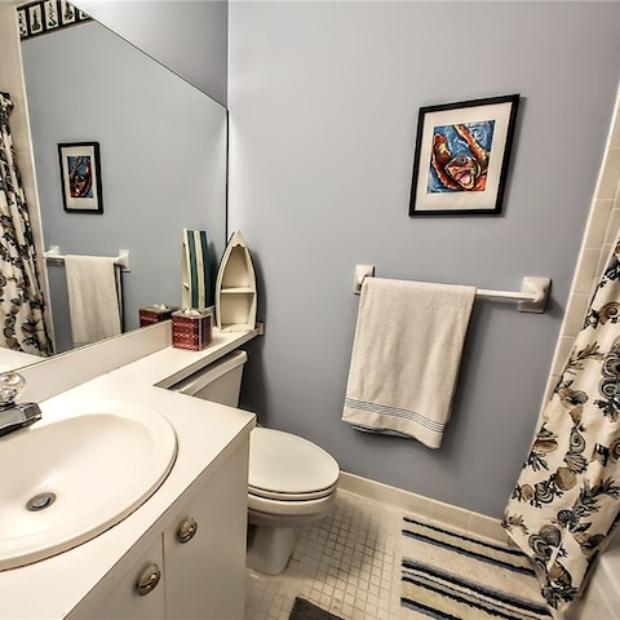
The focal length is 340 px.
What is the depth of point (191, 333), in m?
1.27
